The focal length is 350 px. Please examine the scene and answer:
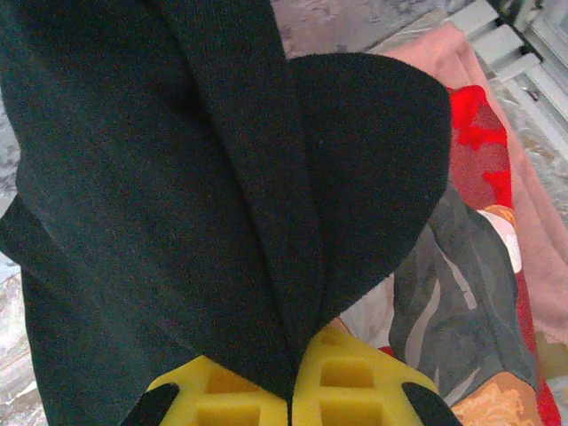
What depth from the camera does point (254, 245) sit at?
0.069 meters

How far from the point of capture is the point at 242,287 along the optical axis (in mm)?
66

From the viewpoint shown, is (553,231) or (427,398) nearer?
(427,398)

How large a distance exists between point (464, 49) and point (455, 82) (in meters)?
0.027

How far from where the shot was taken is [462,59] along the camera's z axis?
238 millimetres

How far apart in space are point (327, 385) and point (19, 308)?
37.1 cm

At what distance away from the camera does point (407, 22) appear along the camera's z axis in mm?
255

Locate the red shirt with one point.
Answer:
(479, 133)

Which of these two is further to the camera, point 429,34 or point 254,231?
point 429,34

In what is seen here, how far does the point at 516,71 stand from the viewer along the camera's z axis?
0.238 meters

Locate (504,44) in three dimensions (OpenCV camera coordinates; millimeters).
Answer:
(157, -121, 245)

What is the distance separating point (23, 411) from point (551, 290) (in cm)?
40.9

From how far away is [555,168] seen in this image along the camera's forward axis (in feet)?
0.697

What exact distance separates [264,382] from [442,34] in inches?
10.47

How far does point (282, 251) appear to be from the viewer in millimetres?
68

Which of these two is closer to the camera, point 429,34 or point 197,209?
point 197,209

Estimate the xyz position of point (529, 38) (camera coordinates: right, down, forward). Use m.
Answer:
(0.173, -0.124, 0.243)

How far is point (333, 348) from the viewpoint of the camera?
76 mm
